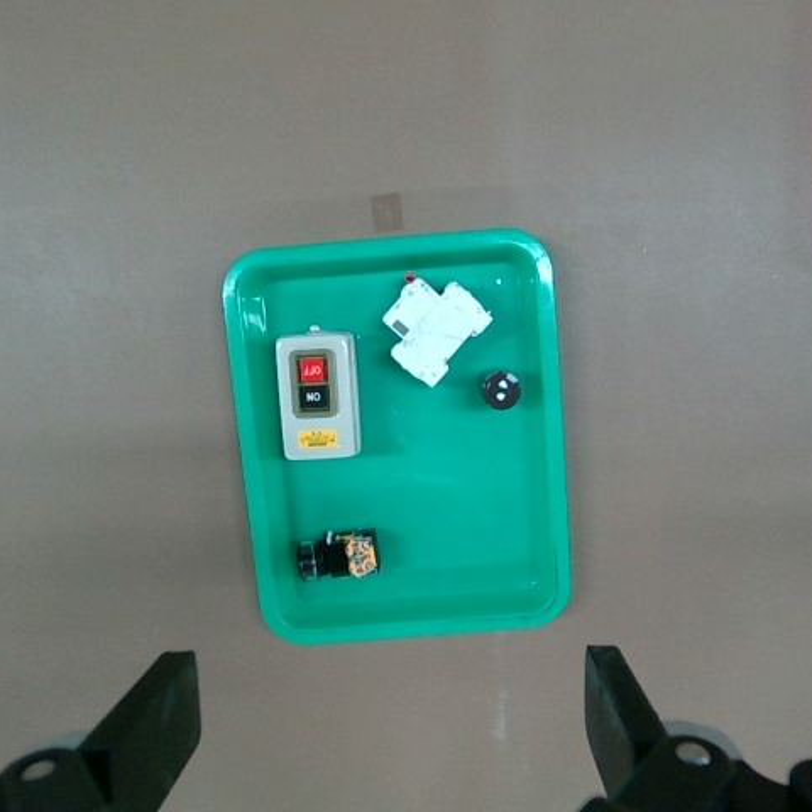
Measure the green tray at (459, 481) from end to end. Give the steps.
Actual span ≈ 33.0 cm
Edges: (384, 240), (415, 634)
Span in pixels = sqrt((415 - 384)^2 + (634 - 240)^2) = 395 px
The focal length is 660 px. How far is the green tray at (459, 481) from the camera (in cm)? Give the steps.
Depth = focal length * actual span / span in pixels = 660 * 33.0 / 395 = 55.1 cm
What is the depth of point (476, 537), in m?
0.573
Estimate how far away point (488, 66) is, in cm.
52.4
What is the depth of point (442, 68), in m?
0.524
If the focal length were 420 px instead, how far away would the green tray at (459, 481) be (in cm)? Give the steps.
Depth = focal length * actual span / span in pixels = 420 * 33.0 / 395 = 35.1 cm
